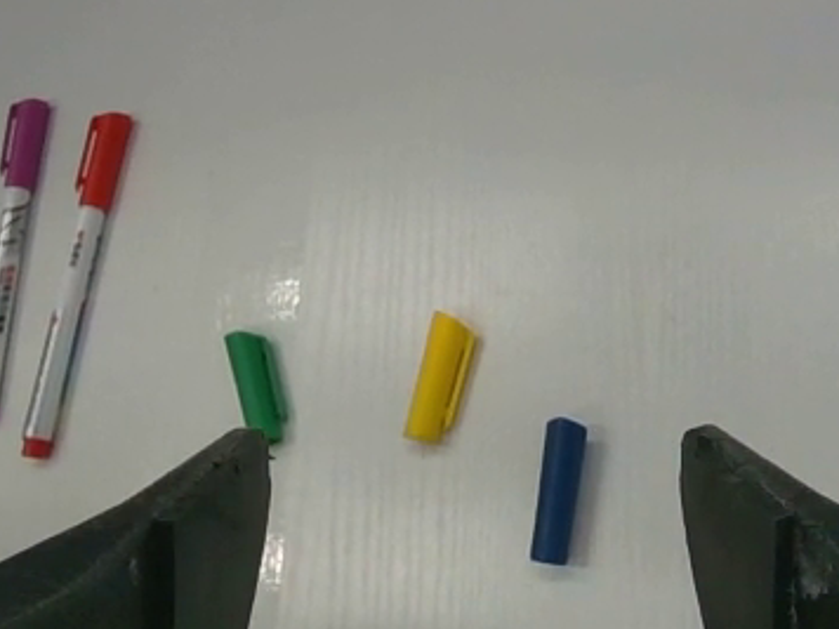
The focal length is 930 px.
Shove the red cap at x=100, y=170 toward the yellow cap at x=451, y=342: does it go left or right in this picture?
right

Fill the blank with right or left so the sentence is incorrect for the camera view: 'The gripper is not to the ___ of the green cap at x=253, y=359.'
right

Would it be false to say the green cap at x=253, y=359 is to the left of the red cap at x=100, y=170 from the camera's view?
yes

